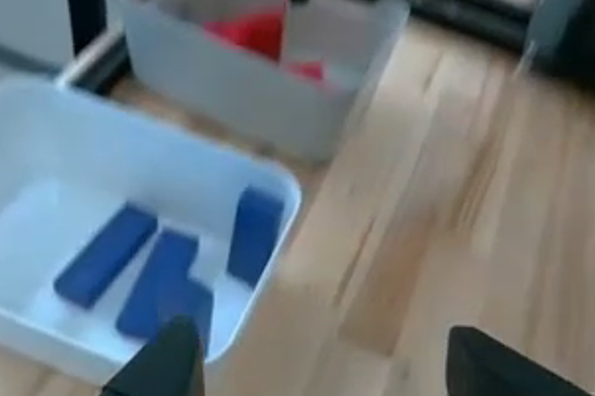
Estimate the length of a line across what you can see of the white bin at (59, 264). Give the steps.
Physical size ≈ 15.3 cm
Edges: (26, 353), (120, 106)
Size in pixels = √((120 − 26)² + (353 − 106)²) = 264 px
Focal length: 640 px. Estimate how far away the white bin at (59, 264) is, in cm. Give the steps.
Depth = focal length × physical size ÷ size in pixels = 640 × 15.3 ÷ 264 = 37.1 cm
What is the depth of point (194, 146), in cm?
38.2
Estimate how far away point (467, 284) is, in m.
0.46
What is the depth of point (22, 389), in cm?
35.5
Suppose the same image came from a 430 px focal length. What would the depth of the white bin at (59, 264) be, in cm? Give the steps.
Depth = focal length × physical size ÷ size in pixels = 430 × 15.3 ÷ 264 = 24.9 cm
